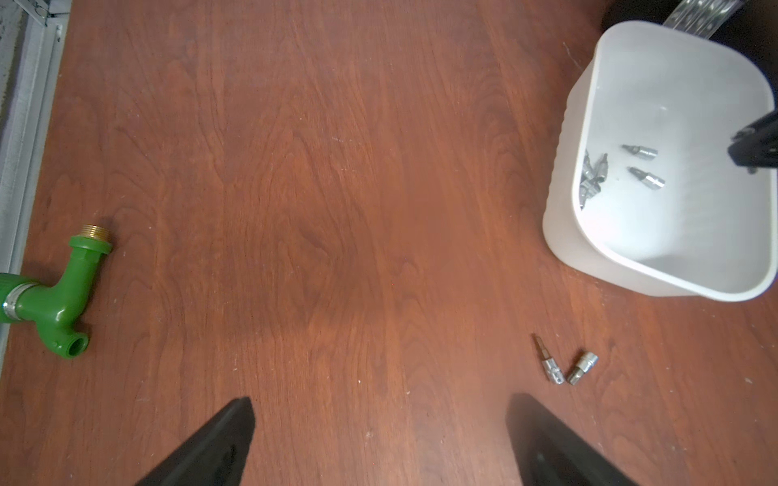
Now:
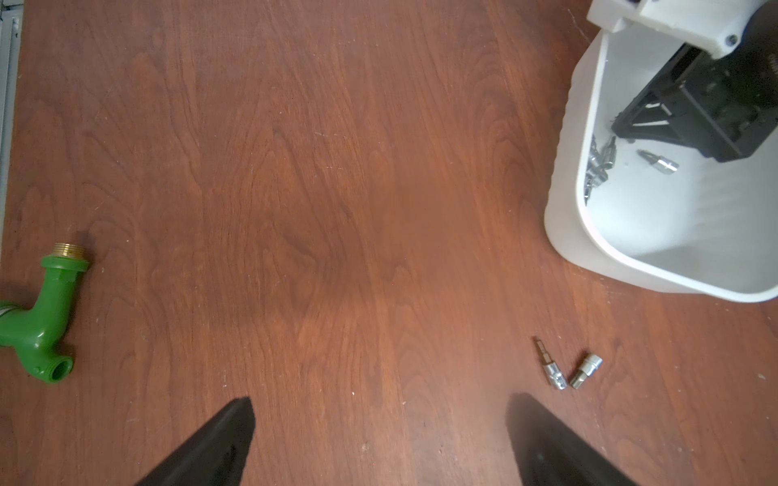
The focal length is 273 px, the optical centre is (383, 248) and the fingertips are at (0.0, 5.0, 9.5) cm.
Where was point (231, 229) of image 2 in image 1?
[250, 221]
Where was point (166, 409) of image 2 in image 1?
[176, 390]
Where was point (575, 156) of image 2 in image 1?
[570, 167]
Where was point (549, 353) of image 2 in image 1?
[547, 350]
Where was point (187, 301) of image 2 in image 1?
[203, 286]
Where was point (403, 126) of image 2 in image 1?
[413, 135]
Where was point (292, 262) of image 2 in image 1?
[306, 254]
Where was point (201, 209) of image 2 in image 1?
[222, 201]
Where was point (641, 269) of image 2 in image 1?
[636, 269]
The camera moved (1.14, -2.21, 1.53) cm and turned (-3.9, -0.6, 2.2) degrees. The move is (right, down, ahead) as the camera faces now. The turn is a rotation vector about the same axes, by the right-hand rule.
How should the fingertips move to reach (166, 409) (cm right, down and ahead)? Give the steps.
Match in image 1: (176, 390)
Lens distortion: small
Without the rotation = (176, 390) rotated by (3.9, 0.6, -2.2) degrees = (192, 374)
Shift in y = 374 - 409 = -35 px
Pixels from centre = 374 - 248 = 126 px
Depth = (focal length * move down - pixels from centre * move ahead) / shift = (273 * (-2.21) - 126 * 1.53) / (-35) = (-603.33 - 192.78) / (-35) = -796.11 / (-35) = 22.7 cm
Right of the camera ≈ -18.1 cm
Down from the camera ≈ 12.6 cm
Offset = (right, down, depth) - fingertips = (-18.1, 12.6, 22.7) - (0.0, 5.0, 9.5) = (-18.1, 7.6, 13.2) cm
Is that point where the fingertips would close? no
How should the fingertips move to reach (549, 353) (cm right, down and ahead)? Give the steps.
Match in image 1: (547, 350)
Lens distortion: small
Without the rotation = (547, 350) rotated by (3.9, 0.6, -2.2) degrees = (551, 324)
Shift in y = 324 - 353 = -29 px
Pixels from centre = 324 - 248 = 76 px
Depth = (focal length * move down - pixels from centre * move ahead) / shift = (273 * (-2.21) - 76 * 1.53) / (-29) = (-603.33 - 116.28) / (-29) = -719.61 / (-29) = 24.8 cm
Right of the camera ≈ 15.1 cm
Down from the camera ≈ 9.0 cm
Offset = (right, down, depth) - fingertips = (15.1, 9.0, 24.8) - (0.0, 5.0, 9.5) = (15.1, 4.0, 15.3) cm
Is that point where the fingertips would close? no
